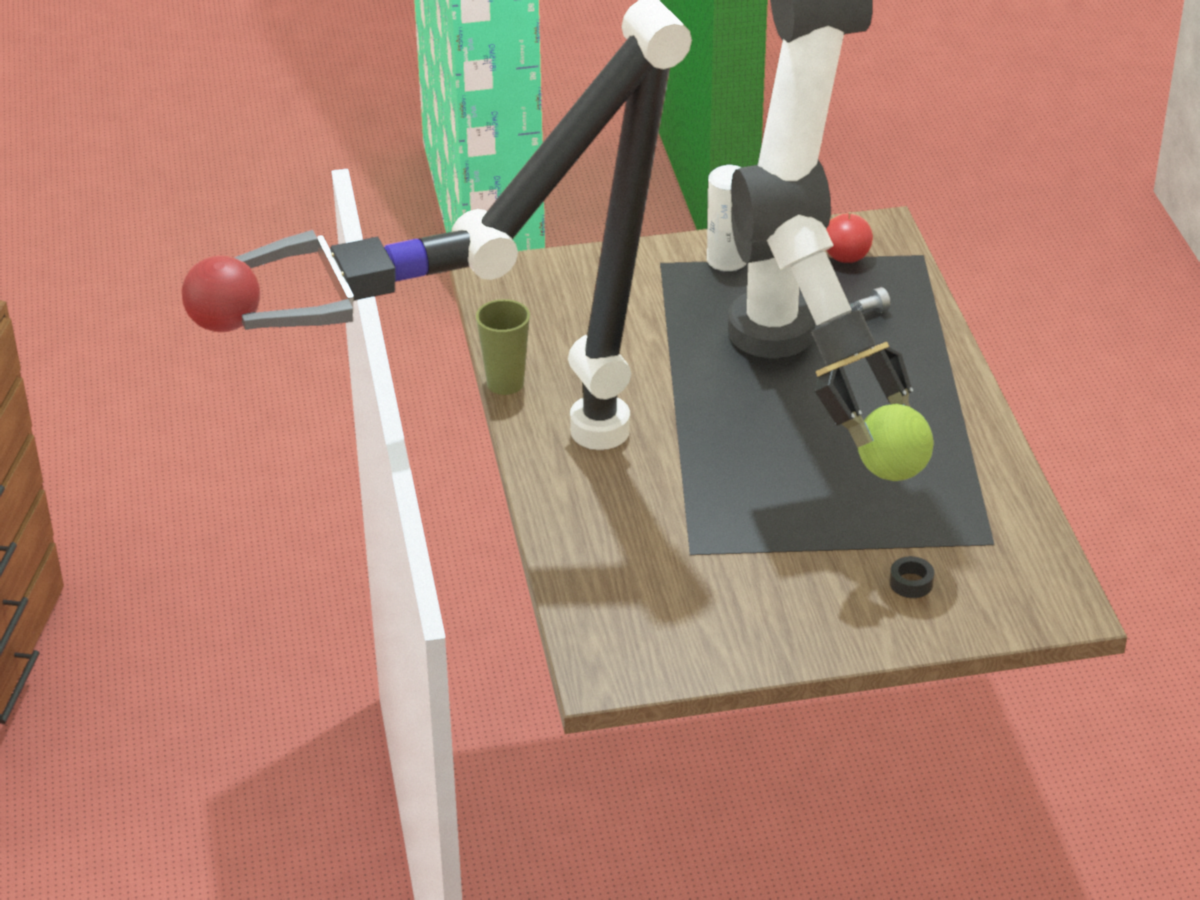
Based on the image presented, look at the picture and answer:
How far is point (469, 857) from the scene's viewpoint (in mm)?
3503

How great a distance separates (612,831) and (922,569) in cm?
94.4

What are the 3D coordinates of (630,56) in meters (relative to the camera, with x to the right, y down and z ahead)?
(0.032, -0.418, 2.639)

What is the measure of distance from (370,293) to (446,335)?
71.17 inches

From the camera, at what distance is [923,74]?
5.116 m

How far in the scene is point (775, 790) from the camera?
3.596 m

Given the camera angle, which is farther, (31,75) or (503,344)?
(31,75)

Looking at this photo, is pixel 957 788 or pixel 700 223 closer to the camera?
pixel 957 788

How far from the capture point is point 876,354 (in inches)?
108.74

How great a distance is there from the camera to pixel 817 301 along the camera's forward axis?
2719 millimetres

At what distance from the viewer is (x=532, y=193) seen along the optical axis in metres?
2.662

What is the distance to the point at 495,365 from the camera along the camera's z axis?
299.2 cm

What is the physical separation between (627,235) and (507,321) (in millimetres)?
290

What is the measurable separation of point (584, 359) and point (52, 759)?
1236 millimetres

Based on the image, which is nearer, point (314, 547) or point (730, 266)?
point (730, 266)

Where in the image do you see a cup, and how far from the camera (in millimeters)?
[504, 344], 2965 millimeters

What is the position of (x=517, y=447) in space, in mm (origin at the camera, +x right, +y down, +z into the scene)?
(-98, -3, 2947)

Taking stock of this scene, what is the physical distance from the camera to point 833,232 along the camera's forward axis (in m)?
3.196
